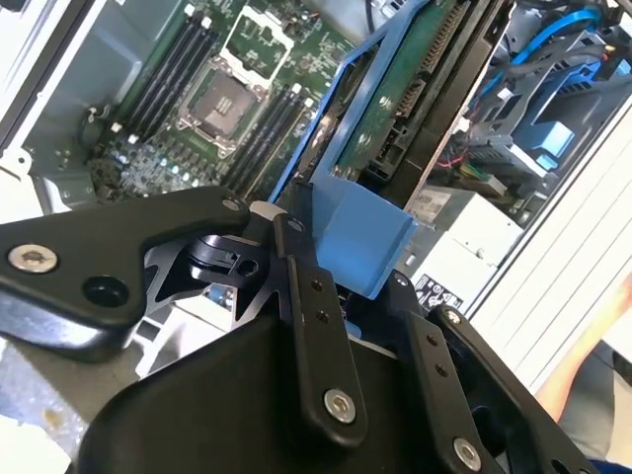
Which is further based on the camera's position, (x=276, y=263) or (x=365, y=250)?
(x=365, y=250)

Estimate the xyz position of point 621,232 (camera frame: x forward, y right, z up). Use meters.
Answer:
(0.577, 0.458, 0.003)

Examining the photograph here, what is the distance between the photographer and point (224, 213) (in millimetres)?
108

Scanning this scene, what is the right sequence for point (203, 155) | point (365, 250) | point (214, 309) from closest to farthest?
1. point (365, 250)
2. point (203, 155)
3. point (214, 309)

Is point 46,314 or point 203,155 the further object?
point 203,155

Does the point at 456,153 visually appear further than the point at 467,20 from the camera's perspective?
Yes

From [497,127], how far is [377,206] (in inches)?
12.17

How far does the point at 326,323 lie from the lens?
0.087 m

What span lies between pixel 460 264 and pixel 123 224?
0.328 m

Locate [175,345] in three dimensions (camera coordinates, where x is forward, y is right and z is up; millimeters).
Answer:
(508, -182, -144)

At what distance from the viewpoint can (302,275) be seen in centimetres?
9.9

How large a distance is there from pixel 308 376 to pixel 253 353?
0.015 metres

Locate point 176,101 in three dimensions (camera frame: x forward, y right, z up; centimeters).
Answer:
(43.8, -15.6, 15.1)

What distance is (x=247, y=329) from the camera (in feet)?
0.284

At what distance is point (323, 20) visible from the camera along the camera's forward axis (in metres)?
0.446

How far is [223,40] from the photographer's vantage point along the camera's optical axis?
432 millimetres

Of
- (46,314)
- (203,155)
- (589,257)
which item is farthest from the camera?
(589,257)

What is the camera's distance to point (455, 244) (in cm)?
35.6

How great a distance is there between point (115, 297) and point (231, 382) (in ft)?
0.088

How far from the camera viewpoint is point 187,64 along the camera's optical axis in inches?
16.98

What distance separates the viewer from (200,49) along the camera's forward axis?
43.1cm

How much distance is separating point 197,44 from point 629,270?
2.271ft

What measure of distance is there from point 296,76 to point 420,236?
231mm
